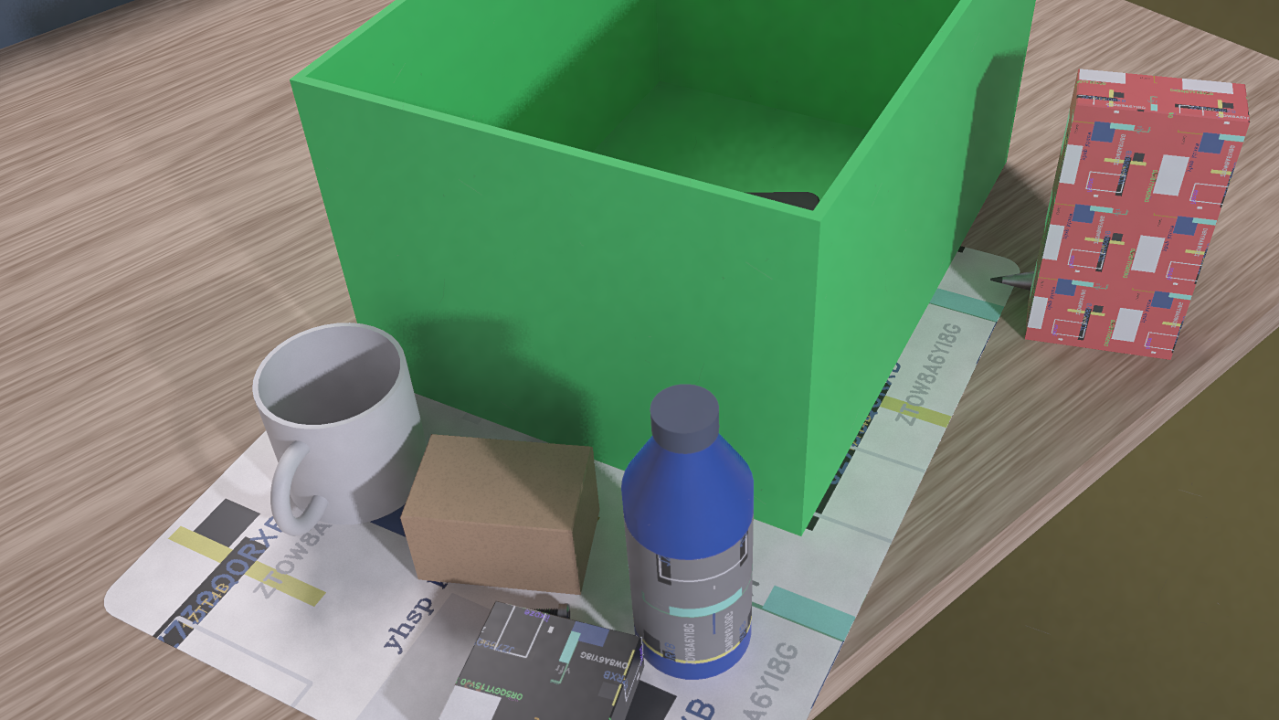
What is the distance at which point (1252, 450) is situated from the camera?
1.807 meters

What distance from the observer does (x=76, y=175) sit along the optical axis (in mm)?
997

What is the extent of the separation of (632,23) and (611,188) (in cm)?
42.2

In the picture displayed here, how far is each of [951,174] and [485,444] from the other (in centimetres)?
33.3

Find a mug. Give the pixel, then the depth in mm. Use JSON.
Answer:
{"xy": [347, 452], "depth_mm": 680}

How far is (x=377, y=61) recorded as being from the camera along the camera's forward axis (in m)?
0.709

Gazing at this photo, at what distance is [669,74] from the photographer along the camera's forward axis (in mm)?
1040

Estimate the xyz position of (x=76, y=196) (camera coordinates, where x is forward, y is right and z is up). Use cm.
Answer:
(97.6, -44.2, 12.8)

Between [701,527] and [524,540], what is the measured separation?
0.130 meters

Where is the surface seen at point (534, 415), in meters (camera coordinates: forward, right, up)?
(0.746, -0.063, -0.033)

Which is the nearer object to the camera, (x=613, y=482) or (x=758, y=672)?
(x=758, y=672)

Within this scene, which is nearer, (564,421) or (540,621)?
(540,621)

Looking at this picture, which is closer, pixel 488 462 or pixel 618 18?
pixel 488 462

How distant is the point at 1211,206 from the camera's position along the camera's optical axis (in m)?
0.702

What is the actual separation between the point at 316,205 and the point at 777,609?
50.0 centimetres

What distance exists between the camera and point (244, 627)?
2.202 feet

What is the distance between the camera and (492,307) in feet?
2.291

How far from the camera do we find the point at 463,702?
599mm

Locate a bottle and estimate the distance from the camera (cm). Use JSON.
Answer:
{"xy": [689, 538], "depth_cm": 55.5}
